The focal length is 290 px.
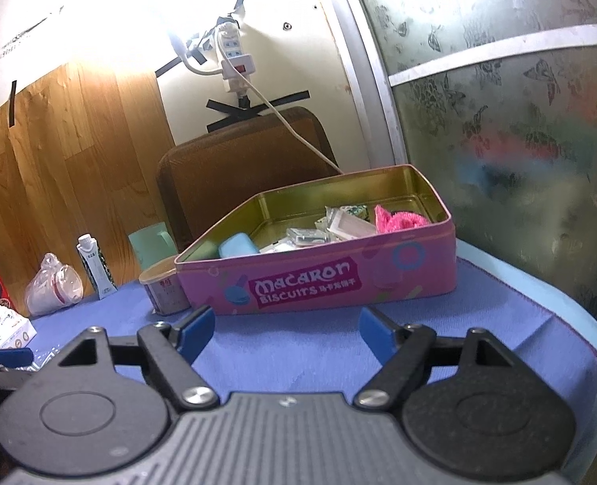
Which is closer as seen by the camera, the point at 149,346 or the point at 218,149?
the point at 149,346

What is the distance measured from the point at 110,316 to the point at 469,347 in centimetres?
46.5

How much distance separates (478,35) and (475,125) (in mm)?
146

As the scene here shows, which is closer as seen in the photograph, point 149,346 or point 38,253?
point 149,346

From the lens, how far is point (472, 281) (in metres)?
0.238

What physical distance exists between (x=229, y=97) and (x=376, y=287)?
50.3cm

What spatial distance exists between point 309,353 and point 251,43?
0.618m

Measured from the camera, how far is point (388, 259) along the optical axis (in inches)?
9.20

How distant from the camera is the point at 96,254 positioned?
472 millimetres

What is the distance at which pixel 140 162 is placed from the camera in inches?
20.97

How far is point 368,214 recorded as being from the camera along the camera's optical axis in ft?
1.600

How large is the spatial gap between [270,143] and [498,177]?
434 mm

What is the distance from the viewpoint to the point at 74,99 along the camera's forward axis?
43.9 cm

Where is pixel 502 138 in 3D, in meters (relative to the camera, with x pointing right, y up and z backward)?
(0.301, 0.148, -0.328)

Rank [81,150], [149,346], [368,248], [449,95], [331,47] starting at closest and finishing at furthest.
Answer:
[149,346] → [368,248] → [449,95] → [81,150] → [331,47]

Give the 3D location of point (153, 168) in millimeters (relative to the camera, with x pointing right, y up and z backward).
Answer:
(-305, 156, -544)

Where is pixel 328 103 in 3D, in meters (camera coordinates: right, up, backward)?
(0.070, 0.316, -0.609)

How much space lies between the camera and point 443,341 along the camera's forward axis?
0.084 metres

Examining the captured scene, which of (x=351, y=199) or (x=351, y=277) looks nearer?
(x=351, y=277)

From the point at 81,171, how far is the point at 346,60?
65.0cm

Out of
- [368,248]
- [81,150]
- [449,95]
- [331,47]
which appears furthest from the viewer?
[331,47]

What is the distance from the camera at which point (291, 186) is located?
54.9cm

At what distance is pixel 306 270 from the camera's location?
0.254 m
